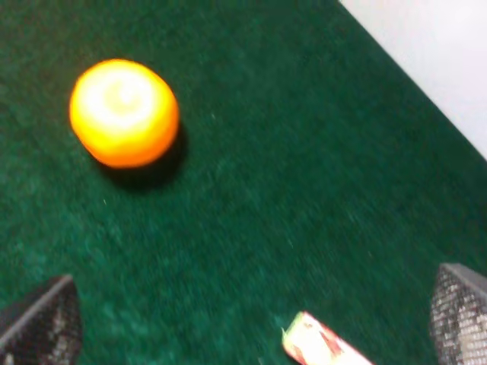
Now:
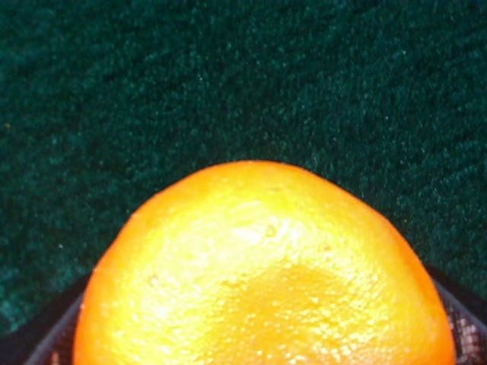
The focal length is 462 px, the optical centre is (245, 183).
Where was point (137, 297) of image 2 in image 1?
[78, 93]
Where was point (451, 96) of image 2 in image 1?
[182, 43]
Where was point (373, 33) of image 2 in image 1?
[149, 28]
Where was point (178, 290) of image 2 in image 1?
[87, 89]
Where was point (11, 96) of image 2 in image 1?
[24, 76]
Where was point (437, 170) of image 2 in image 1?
[183, 69]
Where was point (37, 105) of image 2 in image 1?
[34, 77]
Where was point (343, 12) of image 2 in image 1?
[137, 23]
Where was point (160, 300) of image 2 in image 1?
[83, 92]
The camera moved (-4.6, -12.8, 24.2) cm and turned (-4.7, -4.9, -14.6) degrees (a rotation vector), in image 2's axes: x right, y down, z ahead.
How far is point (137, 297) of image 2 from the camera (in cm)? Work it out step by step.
In image 1: (78, 93)
Lens distortion: small
With the camera's turn undone = (78, 93) rotated by (4.7, 4.9, 14.6) degrees = (150, 22)
Shift in y = 22 - 297 = -275 px
Pixels from centre = 22 - 183 = -161 px
Depth = (focal length × move down - pixels from centre × move ahead) / shift = (462 × (-12.8) - (-161) × 24.2) / (-275) = (-5913.6 - (-3896.2)) / (-275) = -2017.4 / (-275) = 7.3 cm
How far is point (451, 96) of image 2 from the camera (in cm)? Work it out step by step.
In image 1: (182, 43)
Lens distortion: small
With the camera's turn undone = (182, 43) rotated by (4.7, 4.9, 14.6) degrees = (263, -5)
Shift in x = 263 - 451 = -188 px
Pixels from centre = 263 - 245 = 18 px
Depth = (focal length × move right - pixels from centre × move ahead) / shift = (462 × (-4.6) - 18 × 24.2) / (-188) = (-2125.2 - 435.6) / (-188) = -2560.8 / (-188) = 13.6 cm
